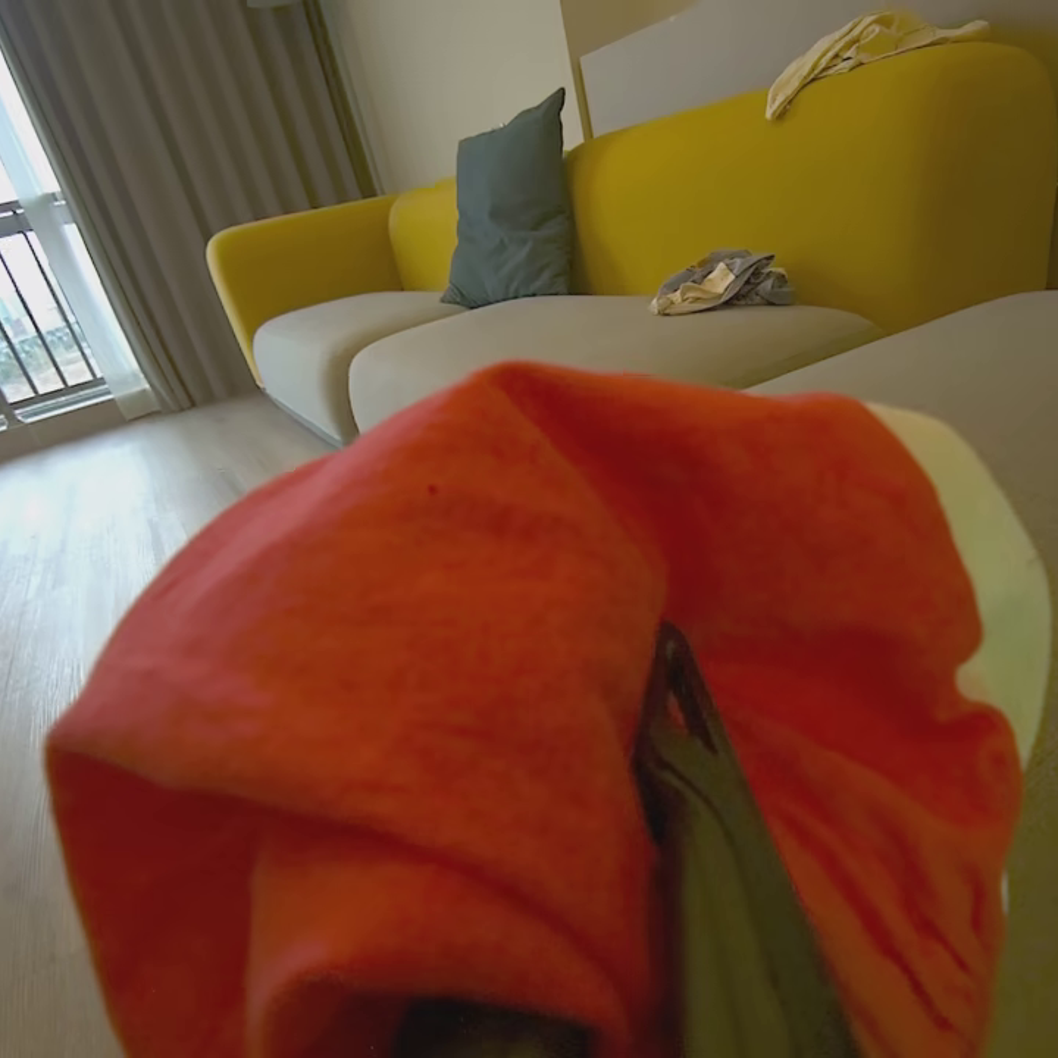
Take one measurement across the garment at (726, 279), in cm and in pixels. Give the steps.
Physical span ≈ 19.0 cm
Opposite edges: (664, 285), (787, 274)
Apparent span = √((787 - 664)² + (285 - 274)²) = 123 px
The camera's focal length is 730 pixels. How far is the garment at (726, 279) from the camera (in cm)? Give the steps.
Depth = focal length · physical span / apparent span = 730 · 19.0 / 123 = 112.8 cm
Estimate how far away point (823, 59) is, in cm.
112.4
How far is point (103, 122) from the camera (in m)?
2.728
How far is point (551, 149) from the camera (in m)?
1.619
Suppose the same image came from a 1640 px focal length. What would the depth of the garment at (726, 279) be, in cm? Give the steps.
Depth = focal length · physical span / apparent span = 1640 · 19.0 / 123 = 253.3 cm
